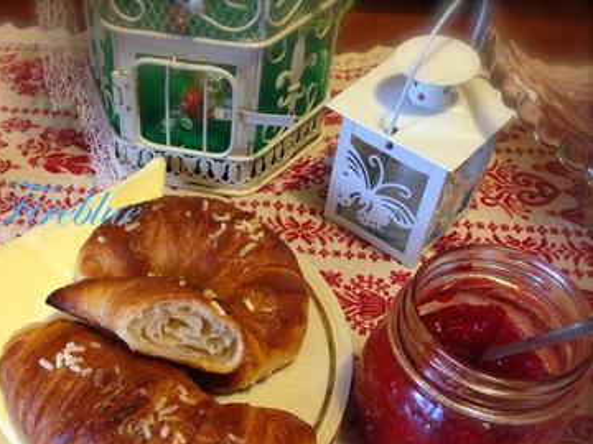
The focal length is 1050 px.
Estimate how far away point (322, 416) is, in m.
0.501
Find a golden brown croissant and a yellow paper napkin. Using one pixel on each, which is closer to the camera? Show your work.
Golden brown croissant: pixel (142, 430), depth ≈ 46.0 cm
Yellow paper napkin: pixel (15, 305), depth ≈ 53.3 cm
Comparison: 46.0 < 53.3
Closer to the camera: golden brown croissant
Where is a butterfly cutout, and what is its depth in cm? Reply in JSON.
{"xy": [374, 194], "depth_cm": 58.3}
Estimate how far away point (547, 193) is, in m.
0.642
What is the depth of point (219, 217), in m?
0.547
